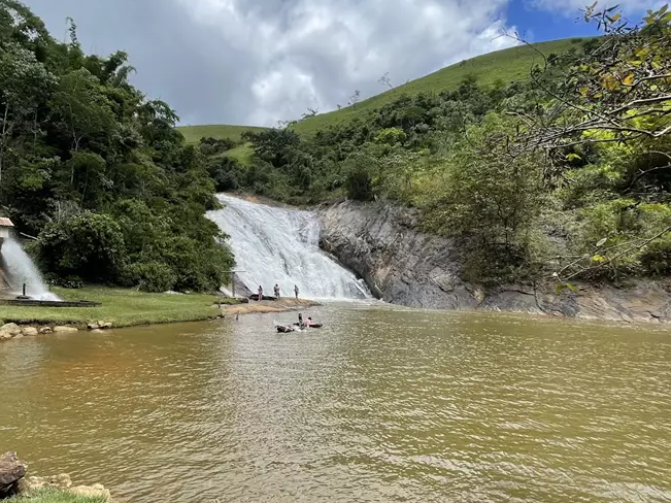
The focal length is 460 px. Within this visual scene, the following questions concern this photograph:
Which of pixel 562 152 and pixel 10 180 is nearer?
pixel 562 152

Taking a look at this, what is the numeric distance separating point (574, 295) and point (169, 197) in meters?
31.4

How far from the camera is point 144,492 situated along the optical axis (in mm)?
5433

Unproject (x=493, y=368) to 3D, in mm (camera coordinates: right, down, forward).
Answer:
(4255, 3275, 13599)

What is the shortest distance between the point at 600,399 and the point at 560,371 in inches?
109

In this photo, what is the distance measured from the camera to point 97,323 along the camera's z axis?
1711 centimetres

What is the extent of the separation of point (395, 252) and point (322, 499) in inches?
1385

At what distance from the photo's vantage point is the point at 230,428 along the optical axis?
7.85 metres

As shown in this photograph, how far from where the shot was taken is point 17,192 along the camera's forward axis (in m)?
28.6

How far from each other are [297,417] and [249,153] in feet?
240

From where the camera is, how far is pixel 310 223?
48.6 metres

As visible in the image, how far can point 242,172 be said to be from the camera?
196 ft

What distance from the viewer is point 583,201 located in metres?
36.7

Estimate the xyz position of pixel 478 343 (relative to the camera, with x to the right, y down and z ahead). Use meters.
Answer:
(5.13, 3.44, 18.01)

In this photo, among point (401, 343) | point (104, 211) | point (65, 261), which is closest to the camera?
point (401, 343)

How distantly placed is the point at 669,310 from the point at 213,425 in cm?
2812

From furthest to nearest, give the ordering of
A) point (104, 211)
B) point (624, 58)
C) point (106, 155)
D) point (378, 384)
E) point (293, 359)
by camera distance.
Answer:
point (106, 155) > point (104, 211) > point (293, 359) > point (378, 384) > point (624, 58)

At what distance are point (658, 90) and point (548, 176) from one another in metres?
0.88

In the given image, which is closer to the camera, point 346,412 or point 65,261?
point 346,412

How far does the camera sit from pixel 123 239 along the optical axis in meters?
26.9

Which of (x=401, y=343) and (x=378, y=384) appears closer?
(x=378, y=384)

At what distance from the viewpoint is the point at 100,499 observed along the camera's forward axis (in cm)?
469

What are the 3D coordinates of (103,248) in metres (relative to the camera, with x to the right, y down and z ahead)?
(-13.90, -0.18, 25.62)
